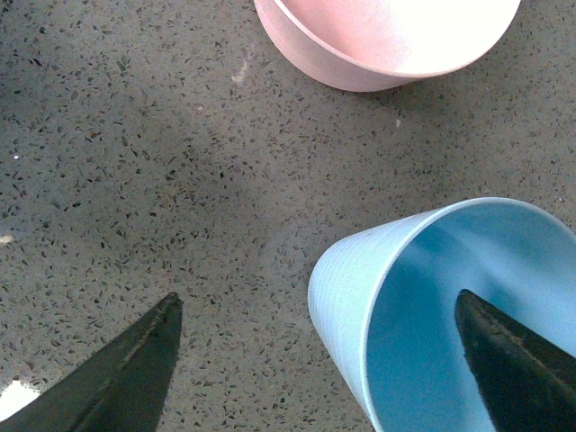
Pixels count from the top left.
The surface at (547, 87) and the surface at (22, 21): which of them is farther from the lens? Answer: the surface at (547, 87)
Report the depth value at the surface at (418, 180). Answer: approx. 0.180 meters
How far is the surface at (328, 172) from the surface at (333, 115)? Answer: approx. 0.028 meters
